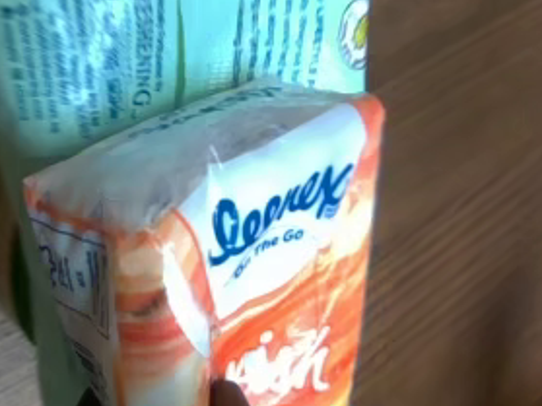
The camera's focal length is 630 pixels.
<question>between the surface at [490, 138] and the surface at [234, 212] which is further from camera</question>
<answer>The surface at [490, 138].</answer>
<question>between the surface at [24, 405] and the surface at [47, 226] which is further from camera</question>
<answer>The surface at [24, 405].</answer>
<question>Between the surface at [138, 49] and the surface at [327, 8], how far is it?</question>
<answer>Close to 1.4 inches.</answer>
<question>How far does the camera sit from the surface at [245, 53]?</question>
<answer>About 4.1 inches.</answer>
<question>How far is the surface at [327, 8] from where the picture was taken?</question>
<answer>Looks like 4.4 inches.</answer>
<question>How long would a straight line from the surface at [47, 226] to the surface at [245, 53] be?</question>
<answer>My estimate is 1.8 inches.</answer>
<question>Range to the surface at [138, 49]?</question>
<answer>It's roughly 3.7 inches from the lens.</answer>
